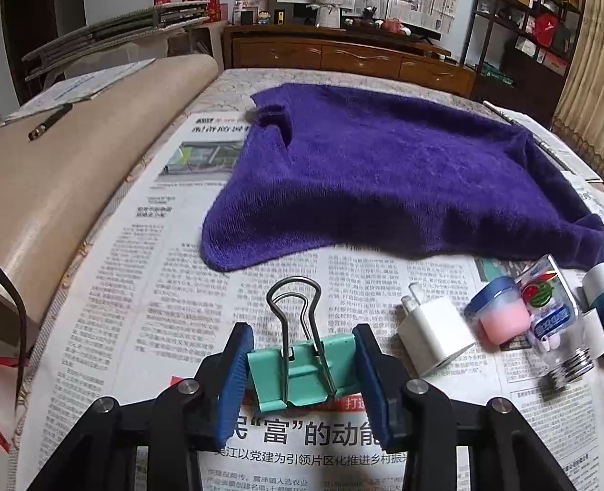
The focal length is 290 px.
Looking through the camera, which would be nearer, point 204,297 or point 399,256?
point 204,297

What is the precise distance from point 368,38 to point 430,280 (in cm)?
203.8

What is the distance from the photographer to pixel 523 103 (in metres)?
1.783

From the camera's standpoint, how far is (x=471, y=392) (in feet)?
0.393

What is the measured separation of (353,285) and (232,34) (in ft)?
6.959

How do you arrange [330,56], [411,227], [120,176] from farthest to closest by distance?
[330,56] > [120,176] > [411,227]

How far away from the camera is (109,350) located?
4.88 inches

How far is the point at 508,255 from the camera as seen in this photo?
0.179m

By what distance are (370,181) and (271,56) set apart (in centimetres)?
195.4

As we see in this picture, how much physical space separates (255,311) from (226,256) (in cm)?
3.9

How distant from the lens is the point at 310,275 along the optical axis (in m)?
0.165

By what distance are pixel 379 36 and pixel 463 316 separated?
206.5 centimetres

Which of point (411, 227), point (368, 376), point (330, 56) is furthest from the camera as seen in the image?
point (330, 56)

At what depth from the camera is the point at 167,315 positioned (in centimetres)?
14.2

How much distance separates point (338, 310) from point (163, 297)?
0.097m

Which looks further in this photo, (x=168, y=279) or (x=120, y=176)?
(x=120, y=176)

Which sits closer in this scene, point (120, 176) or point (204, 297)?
point (204, 297)

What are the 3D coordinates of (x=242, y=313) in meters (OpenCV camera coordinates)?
(-0.031, 0.035, 0.147)

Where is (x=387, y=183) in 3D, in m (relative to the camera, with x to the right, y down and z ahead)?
(0.069, -0.051, 0.226)

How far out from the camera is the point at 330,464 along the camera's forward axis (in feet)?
0.324

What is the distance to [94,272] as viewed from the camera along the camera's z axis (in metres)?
0.156

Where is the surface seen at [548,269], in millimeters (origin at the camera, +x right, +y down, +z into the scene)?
(153, 13, 134)

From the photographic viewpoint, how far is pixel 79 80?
368 mm
